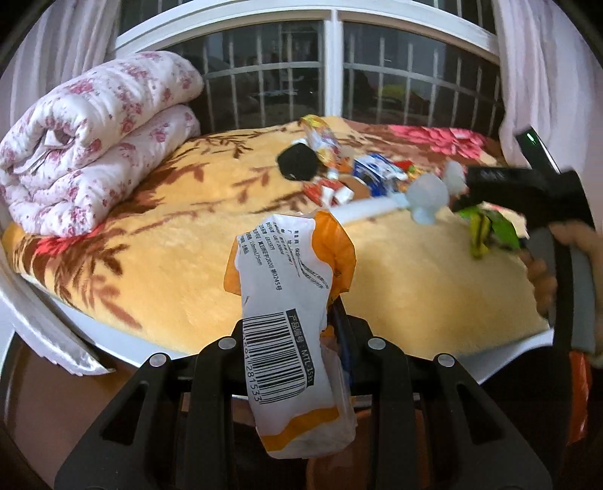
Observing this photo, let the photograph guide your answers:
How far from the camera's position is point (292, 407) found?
5.9 centimetres

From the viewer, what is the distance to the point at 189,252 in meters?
0.216

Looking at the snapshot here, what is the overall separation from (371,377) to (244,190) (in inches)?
13.32

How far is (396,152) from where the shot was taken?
1.671ft

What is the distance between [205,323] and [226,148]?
0.469 metres

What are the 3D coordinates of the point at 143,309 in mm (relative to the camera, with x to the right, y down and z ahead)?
(-148, 59, 171)

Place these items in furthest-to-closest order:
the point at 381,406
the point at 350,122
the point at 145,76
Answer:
the point at 350,122 > the point at 145,76 > the point at 381,406

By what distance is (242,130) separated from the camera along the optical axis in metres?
0.653

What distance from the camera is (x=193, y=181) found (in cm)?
39.1

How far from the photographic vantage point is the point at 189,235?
0.240 m

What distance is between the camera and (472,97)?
611 millimetres

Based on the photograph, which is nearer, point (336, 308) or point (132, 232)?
point (336, 308)

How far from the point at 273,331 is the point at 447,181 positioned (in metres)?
0.419

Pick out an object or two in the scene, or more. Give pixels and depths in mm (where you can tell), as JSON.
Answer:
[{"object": "green bag", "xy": [486, 229], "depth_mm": 220}, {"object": "window", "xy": [331, 63]}, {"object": "folded floral quilt", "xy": [87, 139]}, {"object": "orange-and-white wrapper", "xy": [279, 271], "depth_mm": 89}]

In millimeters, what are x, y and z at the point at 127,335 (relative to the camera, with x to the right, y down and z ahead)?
(-172, 89, 167)

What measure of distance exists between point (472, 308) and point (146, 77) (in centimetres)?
69.5

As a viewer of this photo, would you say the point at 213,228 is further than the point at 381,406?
Yes

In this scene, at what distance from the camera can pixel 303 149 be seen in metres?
0.350
